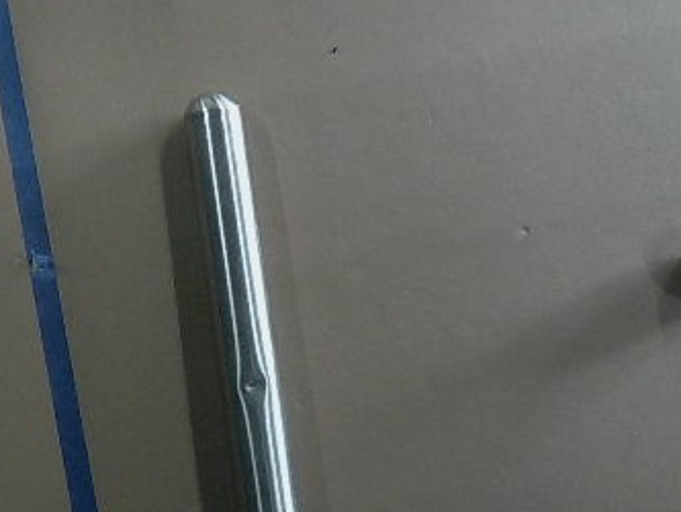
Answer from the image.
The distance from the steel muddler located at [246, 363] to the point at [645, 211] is 19.2 cm.
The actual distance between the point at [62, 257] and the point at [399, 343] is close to 14.6 cm.
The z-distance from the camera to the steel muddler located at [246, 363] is 38.4 cm.
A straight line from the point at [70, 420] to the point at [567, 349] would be 21.4 cm long.
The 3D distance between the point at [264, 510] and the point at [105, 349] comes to 9.0 cm.
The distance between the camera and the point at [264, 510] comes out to 38.3 cm.
